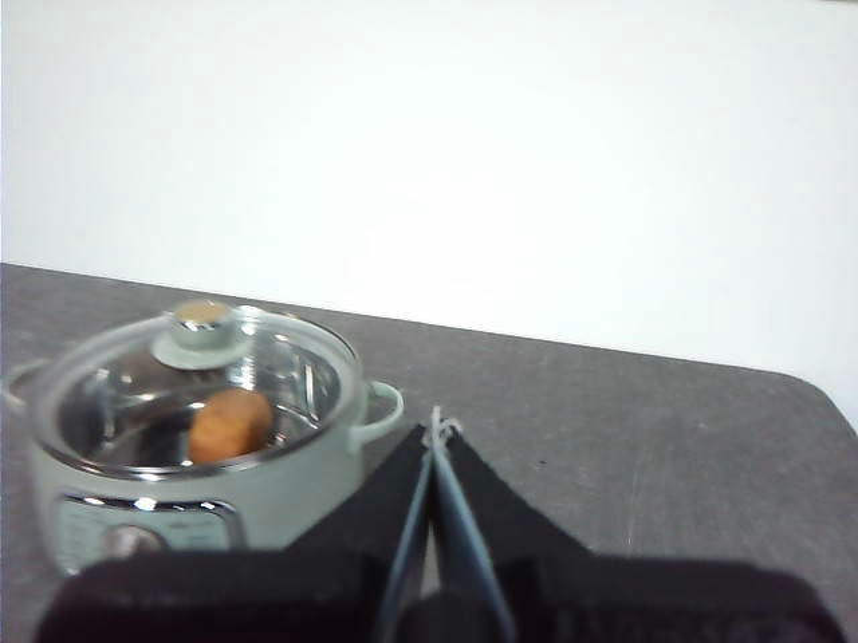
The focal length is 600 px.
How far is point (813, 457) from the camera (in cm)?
65.6
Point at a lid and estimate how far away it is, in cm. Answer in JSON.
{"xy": [201, 362], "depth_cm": 43.9}
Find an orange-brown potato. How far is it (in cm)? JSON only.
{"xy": [228, 422], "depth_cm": 48.2}
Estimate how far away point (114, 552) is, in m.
0.373
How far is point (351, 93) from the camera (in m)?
0.761
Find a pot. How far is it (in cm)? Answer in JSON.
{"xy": [300, 503], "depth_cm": 42.0}
